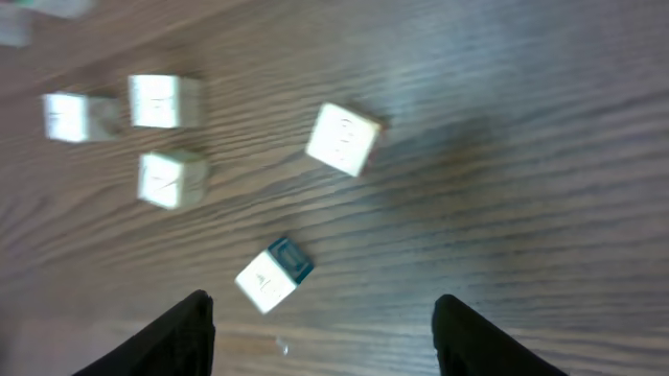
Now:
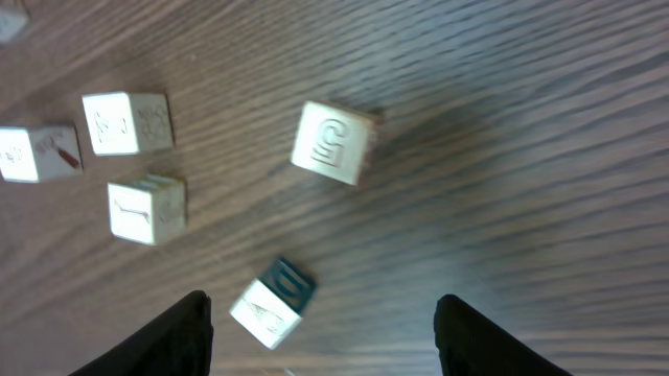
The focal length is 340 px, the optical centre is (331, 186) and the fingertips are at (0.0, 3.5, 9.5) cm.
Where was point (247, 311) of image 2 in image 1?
[251, 280]
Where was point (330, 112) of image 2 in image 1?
[345, 113]
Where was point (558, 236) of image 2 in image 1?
[528, 245]
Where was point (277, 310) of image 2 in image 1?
[277, 281]
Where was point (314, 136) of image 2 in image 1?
[328, 132]
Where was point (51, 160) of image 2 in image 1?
[96, 126]
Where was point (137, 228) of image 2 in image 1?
[164, 194]
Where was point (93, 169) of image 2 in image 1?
[129, 138]
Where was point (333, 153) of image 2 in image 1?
[343, 148]
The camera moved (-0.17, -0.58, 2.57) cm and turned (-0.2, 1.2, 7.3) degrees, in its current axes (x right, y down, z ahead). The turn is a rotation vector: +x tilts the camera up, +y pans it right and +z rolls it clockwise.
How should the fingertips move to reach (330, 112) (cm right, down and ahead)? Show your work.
In image 1: (345, 113)
Lens distortion: small
Without the rotation = (345, 113) rotated by (0.2, -1.2, -7.3) degrees = (328, 111)
Shift in x = 328 − 330 = -2 px, too small to triangulate
Depth ≈ 14.3 cm
Right of the camera = (x − centre x) × depth / focal length = (330 − 331) × 14.3 / 340 = 0.0 cm
Down from the camera = (y − centre y) × depth / focal length = (112 − 186) × 14.3 / 340 = -3.1 cm
From the fingertips = (right, down, depth) − fingertips = (0.0, -3.1, 14.3) − (0.0, 3.5, 9.5) = (0.0, -6.6, 4.8) cm
Between the fingers? no
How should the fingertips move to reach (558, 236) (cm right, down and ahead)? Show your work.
In image 1: (528, 245)
Lens distortion: small
Without the rotation = (528, 245) rotated by (0.2, -1.2, -7.3) degrees = (524, 218)
Shift in x = 524 − 558 = -34 px
Pixels from centre = 524 − 331 = 193 px
Depth = (focal length × move right − pixels from centre × move ahead) / shift = (340 × (-0.17) − 193 × 2.57) / (-34) = (-57.8 − 496.01) / (-34) = -553.81 / (-34) = 16.3 cm
Right of the camera = (x − centre x) × depth / focal length = (558 − 331) × 16.3 / 340 = 10.9 cm
Down from the camera = (y − centre y) × depth / focal length = (236 − 186) × 16.3 / 340 = 2.4 cm
From the fingertips = (right, down, depth) − fingertips = (10.9, 2.4, 16.3) − (0.0, 3.5, 9.5) = (10.9, -1.1, 6.8) cm
Between the fingers? no
